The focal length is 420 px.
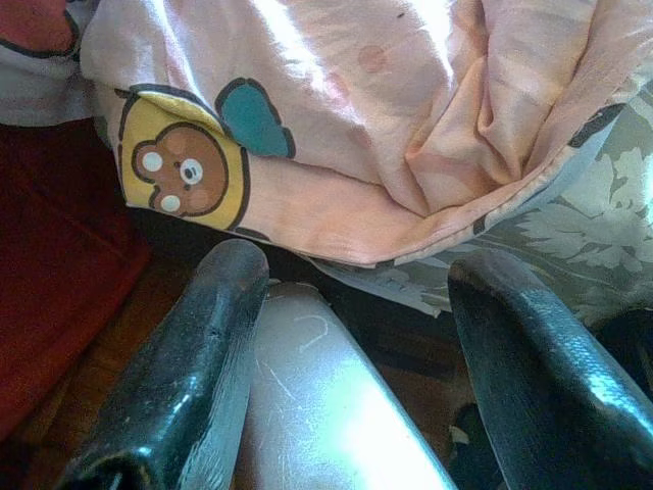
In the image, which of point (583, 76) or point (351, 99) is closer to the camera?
point (583, 76)

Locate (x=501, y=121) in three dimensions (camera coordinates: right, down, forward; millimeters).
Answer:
(79, -55, 183)

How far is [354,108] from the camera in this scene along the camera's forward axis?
20.5cm

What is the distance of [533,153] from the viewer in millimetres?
179

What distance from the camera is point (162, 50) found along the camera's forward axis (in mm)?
196

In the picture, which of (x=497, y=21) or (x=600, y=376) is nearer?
(x=600, y=376)

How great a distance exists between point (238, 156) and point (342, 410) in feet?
0.46

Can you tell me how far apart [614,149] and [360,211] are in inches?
6.20

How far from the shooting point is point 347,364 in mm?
173

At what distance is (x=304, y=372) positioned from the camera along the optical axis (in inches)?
6.55

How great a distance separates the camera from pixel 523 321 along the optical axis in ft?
0.22

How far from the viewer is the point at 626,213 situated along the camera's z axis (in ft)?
0.82

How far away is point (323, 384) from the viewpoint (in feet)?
0.52

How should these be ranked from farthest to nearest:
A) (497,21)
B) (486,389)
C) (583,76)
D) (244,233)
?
(244,233), (497,21), (583,76), (486,389)

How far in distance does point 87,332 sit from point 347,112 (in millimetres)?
464

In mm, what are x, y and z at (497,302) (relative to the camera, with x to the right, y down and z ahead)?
(31, 11, 75)

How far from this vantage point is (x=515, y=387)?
0.223 feet

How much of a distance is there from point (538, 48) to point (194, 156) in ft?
0.56

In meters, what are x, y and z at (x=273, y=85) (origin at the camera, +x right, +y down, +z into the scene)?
(-0.026, -0.079, 0.205)

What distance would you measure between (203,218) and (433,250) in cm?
12.3

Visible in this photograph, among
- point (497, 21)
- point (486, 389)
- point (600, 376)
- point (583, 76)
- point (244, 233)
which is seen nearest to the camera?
point (600, 376)

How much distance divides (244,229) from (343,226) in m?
0.06

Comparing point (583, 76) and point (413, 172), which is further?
point (413, 172)
